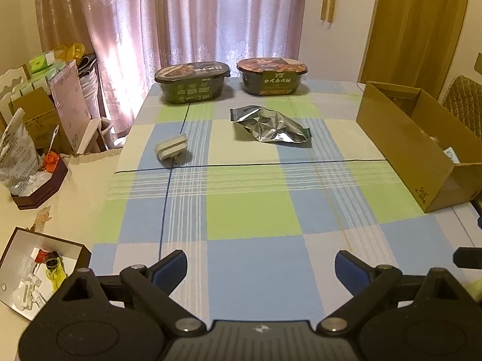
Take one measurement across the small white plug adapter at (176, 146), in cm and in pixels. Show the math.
Physical size ≈ 6.5 cm
Opposite edges: (156, 156), (187, 141)
Apparent size = √((187 - 156)² + (156 - 141)²) = 34 px
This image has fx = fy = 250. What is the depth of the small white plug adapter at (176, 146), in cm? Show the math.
Distance = focal length × physical size / apparent size = 250 × 6.5 / 34 = 47.8 cm
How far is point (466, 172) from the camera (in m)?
0.353
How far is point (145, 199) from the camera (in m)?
0.407
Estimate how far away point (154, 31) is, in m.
1.179
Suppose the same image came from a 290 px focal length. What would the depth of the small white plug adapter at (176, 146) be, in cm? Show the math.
Distance = focal length × physical size / apparent size = 290 × 6.5 / 34 = 55.4 cm
